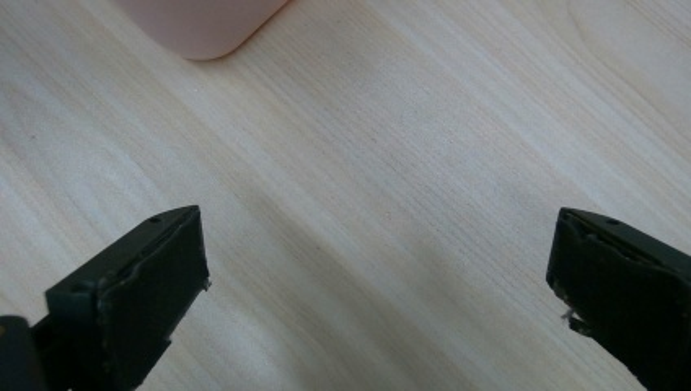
| nearest to cam (the spot at pixel (x=577, y=217)|the spot at pixel (x=326, y=375)) | the spot at pixel (x=577, y=217) |
| the spot at pixel (x=315, y=131) depth from viewpoint | 0.136 meters |
| 3D dist the spot at pixel (x=184, y=243) to the spot at pixel (x=587, y=153) | 0.145 meters |
| camera-to-spot at pixel (x=494, y=246) distance | 0.131 meters |
